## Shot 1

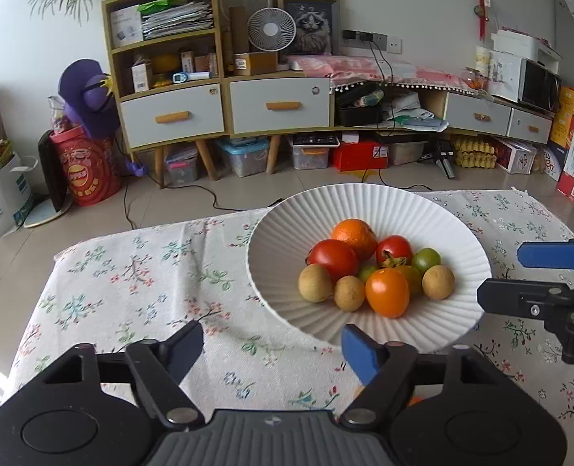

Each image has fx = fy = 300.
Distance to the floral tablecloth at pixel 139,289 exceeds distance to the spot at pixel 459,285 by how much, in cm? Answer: 4.6
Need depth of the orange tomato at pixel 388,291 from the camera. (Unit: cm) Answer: 20.1
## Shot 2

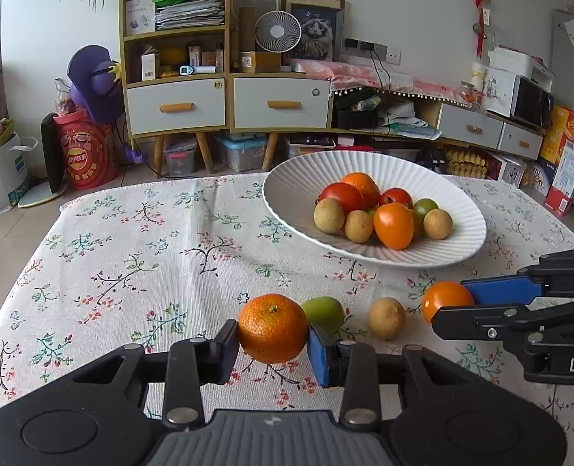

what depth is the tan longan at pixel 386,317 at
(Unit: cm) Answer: 17.7
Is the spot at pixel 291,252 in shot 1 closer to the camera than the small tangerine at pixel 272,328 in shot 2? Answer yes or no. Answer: no
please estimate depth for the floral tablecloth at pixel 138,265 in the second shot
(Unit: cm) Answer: 23.2
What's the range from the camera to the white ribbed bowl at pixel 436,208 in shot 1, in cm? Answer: 28.9
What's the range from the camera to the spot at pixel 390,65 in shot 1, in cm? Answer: 103.4
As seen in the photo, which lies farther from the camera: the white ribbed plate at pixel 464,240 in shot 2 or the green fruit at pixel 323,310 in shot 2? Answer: white ribbed plate
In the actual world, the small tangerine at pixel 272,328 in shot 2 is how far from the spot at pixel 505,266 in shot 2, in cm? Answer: 27.6
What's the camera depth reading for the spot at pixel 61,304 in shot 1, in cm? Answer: 24.7
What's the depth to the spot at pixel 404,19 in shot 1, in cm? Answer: 110.6
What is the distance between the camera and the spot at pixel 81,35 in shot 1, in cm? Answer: 82.7
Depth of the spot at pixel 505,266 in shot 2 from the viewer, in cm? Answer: 26.3
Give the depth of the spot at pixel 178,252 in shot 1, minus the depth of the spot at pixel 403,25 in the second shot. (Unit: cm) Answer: -87.2
